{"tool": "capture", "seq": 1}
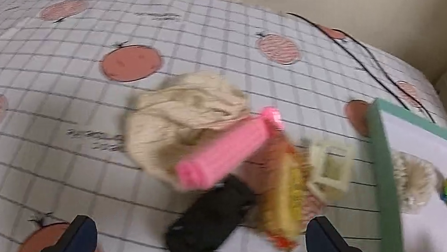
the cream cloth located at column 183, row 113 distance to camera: 21 centimetres
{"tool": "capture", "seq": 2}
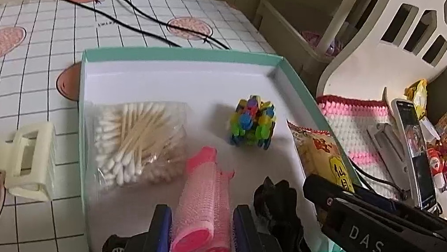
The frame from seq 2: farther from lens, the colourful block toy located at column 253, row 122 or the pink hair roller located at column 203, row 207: the colourful block toy
